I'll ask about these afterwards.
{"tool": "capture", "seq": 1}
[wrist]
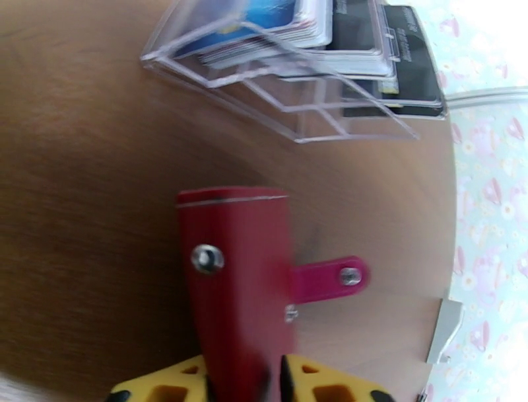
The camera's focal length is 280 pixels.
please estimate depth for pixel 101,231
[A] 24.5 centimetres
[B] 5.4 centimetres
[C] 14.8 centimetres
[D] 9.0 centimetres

D

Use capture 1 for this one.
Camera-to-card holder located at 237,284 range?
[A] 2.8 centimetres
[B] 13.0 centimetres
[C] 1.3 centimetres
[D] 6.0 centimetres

D

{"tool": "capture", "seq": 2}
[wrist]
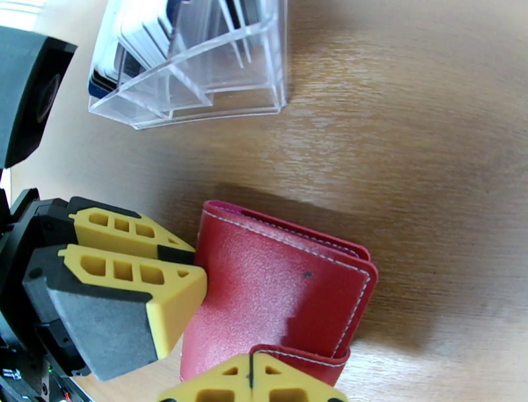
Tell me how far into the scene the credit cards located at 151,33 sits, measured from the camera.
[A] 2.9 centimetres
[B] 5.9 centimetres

B

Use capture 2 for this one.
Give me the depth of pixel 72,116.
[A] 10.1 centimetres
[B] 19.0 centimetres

B

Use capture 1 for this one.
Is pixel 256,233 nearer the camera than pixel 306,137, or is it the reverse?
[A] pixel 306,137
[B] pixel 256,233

B

